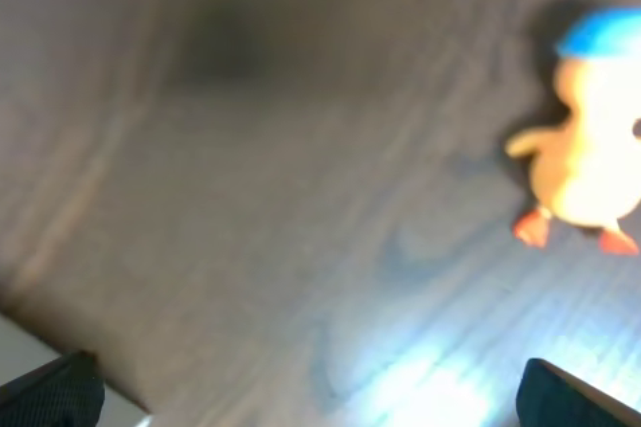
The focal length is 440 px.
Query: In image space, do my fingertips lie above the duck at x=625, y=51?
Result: no
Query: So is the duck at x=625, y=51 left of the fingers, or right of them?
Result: right
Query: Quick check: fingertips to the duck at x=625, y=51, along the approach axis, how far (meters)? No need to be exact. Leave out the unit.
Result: 0.14
